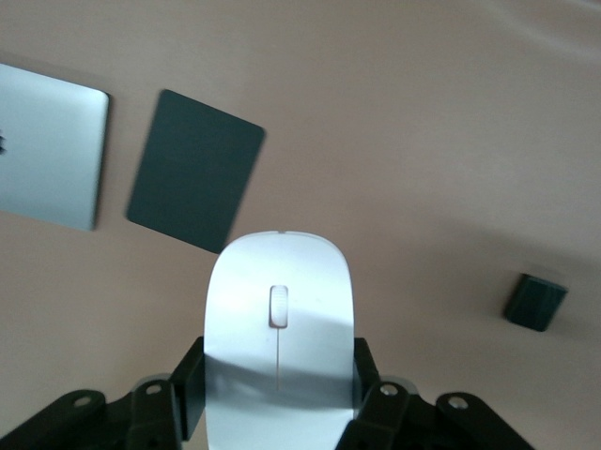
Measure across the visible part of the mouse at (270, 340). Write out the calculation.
Physical size ≈ 5.6 cm
Endpoints: (205, 340), (353, 340)
Apparent size = 353 − 205 = 148 px
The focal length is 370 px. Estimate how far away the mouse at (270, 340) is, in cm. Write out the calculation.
Distance = focal length × physical size ÷ apparent size = 370 × 5.6 ÷ 148 = 14.0 cm
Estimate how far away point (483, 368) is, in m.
0.632
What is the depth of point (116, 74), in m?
0.513
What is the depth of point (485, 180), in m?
0.552
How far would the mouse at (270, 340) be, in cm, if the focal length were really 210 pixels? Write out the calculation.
Distance = focal length × physical size ÷ apparent size = 210 × 5.6 ÷ 148 = 7.9 cm
